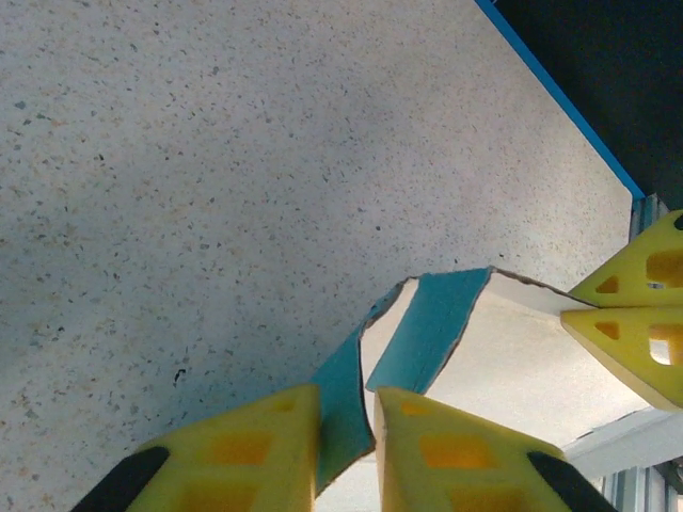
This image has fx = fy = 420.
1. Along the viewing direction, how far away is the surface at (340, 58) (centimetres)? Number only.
33.3
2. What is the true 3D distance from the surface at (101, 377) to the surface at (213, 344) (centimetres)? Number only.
4.9
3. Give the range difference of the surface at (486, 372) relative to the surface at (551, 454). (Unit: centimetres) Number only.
8.6
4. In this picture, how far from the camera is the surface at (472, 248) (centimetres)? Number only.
34.0
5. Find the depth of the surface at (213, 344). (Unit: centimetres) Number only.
20.4
